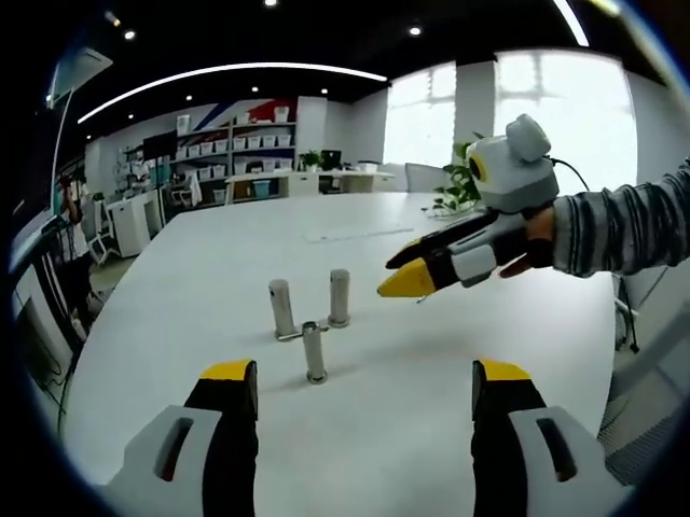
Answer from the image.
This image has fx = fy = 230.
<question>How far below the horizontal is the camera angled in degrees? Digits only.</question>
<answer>25</answer>
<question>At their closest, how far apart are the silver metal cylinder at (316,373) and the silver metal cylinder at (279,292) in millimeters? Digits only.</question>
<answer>53</answer>
